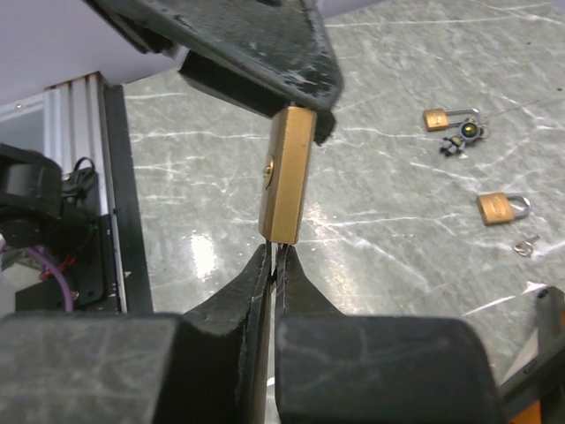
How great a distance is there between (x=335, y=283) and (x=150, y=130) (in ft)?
1.182

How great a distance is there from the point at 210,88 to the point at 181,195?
33.2cm

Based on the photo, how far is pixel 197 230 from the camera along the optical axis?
0.449 metres

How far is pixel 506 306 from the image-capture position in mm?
370

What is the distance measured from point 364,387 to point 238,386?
0.037m

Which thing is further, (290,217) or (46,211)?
(46,211)

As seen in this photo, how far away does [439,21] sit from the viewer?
1.838 feet

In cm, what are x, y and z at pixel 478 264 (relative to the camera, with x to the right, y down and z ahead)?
(21.6, 6.2, 39.2)

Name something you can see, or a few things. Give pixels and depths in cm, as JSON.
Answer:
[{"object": "padlock", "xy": [287, 172], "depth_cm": 11.3}, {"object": "loose key", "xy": [526, 245], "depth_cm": 39.3}]

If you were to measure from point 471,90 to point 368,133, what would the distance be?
0.167 meters

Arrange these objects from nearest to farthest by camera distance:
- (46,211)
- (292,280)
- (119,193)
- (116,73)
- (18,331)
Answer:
1. (18,331)
2. (292,280)
3. (46,211)
4. (119,193)
5. (116,73)

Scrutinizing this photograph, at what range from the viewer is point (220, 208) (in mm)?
458

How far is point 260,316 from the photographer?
7.6 cm

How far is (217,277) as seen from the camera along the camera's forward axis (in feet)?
1.375

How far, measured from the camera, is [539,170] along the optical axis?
0.432 m

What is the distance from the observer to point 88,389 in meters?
0.030

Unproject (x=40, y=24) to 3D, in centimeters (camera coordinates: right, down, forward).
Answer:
(-36.1, -27.0, 49.9)

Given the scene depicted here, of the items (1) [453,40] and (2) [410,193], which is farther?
(1) [453,40]
